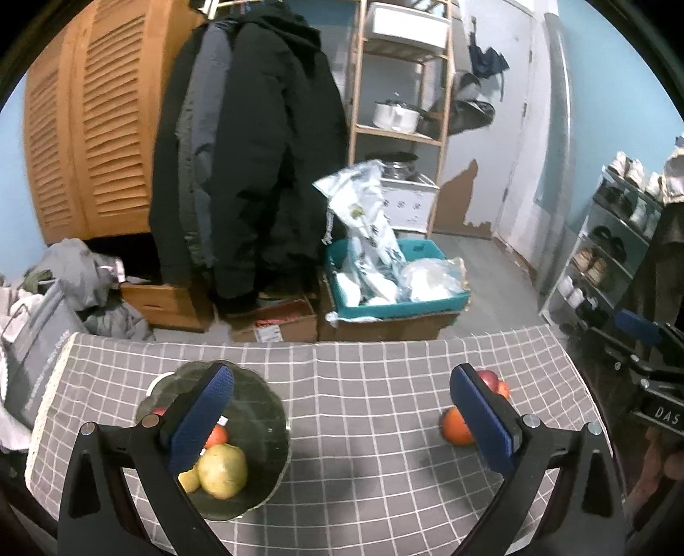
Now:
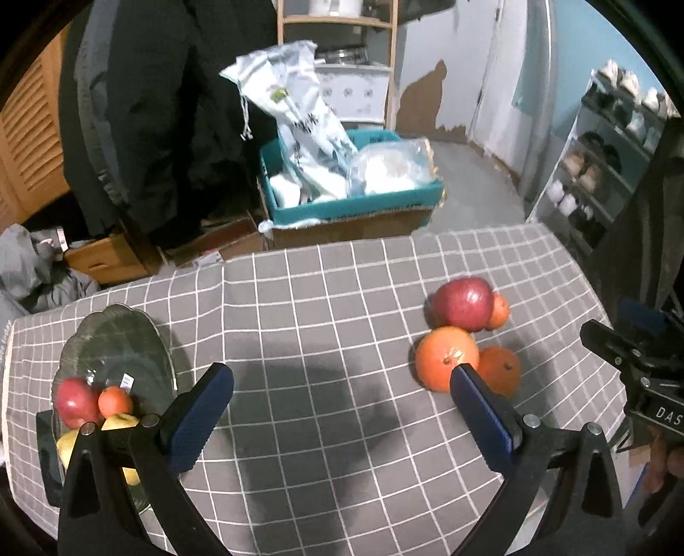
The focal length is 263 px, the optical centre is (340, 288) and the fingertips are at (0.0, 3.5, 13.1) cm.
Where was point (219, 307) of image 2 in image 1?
[313, 377]
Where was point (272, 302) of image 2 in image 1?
[350, 378]
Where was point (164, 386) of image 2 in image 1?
[257, 427]
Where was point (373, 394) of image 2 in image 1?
[414, 444]
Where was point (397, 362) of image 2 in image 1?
[431, 424]
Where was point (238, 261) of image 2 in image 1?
[325, 345]
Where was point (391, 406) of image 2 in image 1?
[426, 452]
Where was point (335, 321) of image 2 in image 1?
[392, 395]
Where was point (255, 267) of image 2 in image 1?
[338, 352]
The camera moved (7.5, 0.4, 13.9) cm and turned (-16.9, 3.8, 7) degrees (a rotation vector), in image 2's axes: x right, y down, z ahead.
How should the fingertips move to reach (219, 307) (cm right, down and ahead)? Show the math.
In image 1: (313, 377)
Lens distortion: too large to triangulate
Depth by eye ≈ 27.0 cm
Right of the camera ≈ -13.4 cm
Down from the camera ≈ 2.1 cm
Offset = (right, down, depth) - fingertips = (-13.4, 2.1, 27.0) - (0.0, 3.5, 13.1) = (-13.4, -1.4, 13.9) cm
Is that point where the fingertips would close? no
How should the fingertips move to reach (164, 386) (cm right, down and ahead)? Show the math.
In image 1: (257, 427)
Lens distortion: too large to triangulate
Depth by eye ≈ 22.9 cm
Right of the camera ≈ -19.5 cm
Down from the camera ≈ 10.9 cm
Offset = (right, down, depth) - fingertips = (-19.5, 10.9, 22.9) - (0.0, 3.5, 13.1) = (-19.5, 7.4, 9.8) cm
Is that point where the fingertips would close? no
